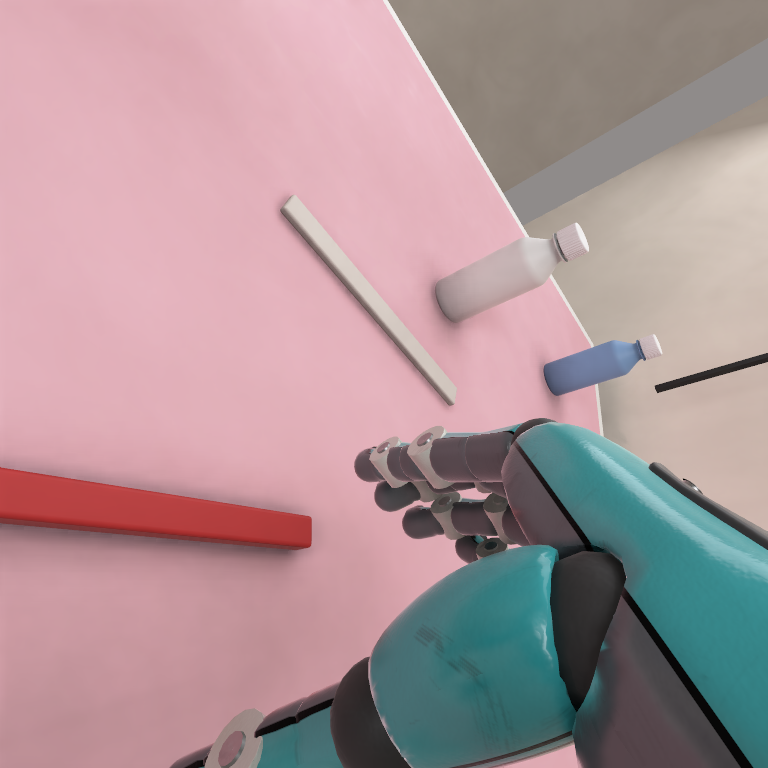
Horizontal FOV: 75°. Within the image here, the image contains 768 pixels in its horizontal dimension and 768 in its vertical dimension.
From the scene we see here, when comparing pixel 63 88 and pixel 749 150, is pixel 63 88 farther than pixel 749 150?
No

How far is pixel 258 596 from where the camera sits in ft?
0.720

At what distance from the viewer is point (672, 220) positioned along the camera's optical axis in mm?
1134

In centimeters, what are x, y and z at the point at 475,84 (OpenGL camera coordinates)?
(48.0, 157.1, -261.7)

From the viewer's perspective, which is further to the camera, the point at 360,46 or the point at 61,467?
the point at 360,46

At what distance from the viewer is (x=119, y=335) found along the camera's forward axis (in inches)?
8.18

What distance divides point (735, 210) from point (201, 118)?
112.9 cm

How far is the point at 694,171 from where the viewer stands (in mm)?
1208

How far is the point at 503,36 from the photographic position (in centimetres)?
244.7

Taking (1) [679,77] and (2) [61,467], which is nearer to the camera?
(2) [61,467]

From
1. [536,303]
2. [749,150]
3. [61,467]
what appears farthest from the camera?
[749,150]

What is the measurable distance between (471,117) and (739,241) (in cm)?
213.9

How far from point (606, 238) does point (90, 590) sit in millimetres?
1339

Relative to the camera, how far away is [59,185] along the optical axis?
20.8cm

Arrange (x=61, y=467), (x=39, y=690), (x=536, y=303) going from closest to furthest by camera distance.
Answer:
(x=39, y=690) < (x=61, y=467) < (x=536, y=303)

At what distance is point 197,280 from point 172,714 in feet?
0.606

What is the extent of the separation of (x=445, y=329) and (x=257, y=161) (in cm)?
21.2

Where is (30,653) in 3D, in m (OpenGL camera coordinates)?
(-0.108, -0.083, -0.153)

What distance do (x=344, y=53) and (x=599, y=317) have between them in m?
0.797

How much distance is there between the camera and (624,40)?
235.7 cm

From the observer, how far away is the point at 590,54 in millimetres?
2423

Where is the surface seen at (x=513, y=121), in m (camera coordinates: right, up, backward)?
(0.701, 1.421, -2.700)

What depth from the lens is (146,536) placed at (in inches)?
7.41
